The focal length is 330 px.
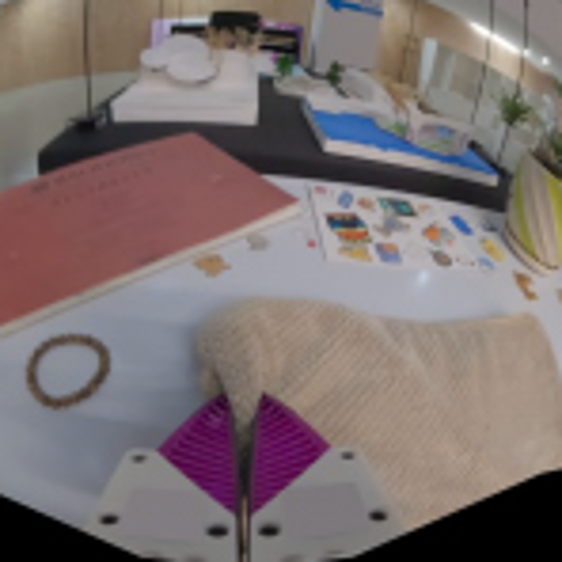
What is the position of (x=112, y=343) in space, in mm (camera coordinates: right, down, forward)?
(-133, 51, 237)

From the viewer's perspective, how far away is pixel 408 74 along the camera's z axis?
4.537 meters

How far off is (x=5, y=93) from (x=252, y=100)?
21.404 ft

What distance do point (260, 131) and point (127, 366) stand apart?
0.573m

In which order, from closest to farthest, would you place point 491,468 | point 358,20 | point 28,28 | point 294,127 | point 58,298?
point 491,468 < point 58,298 < point 294,127 < point 358,20 < point 28,28

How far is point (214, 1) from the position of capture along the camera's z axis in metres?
3.612

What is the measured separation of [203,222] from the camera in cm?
34.8

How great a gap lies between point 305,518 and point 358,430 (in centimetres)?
14.6

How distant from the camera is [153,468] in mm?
89

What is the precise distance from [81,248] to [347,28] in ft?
11.084

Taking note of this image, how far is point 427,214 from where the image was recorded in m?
0.452

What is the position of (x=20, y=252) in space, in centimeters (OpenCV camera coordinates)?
(-27.3, -2.8, 27.1)

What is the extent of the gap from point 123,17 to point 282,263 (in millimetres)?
5716

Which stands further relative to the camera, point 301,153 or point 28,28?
point 28,28

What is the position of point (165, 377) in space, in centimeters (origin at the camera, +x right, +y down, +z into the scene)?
(-8.4, 7.2, 22.7)

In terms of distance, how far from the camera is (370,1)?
223.6 cm

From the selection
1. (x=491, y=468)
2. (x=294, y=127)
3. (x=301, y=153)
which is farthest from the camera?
(x=294, y=127)

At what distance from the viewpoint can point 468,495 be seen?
172 mm

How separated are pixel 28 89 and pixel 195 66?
5.989 m

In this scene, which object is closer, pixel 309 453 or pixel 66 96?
pixel 309 453

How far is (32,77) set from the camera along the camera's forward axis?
366.5 centimetres

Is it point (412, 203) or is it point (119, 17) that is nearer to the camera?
point (412, 203)

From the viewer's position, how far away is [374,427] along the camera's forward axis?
0.683 feet
